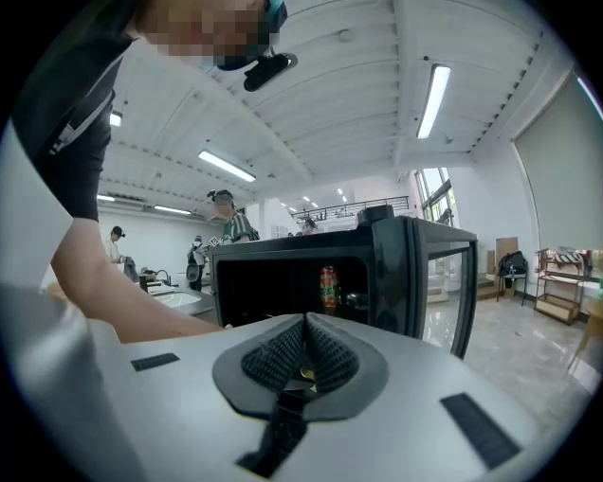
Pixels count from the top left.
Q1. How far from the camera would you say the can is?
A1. Approx. 1.2 feet

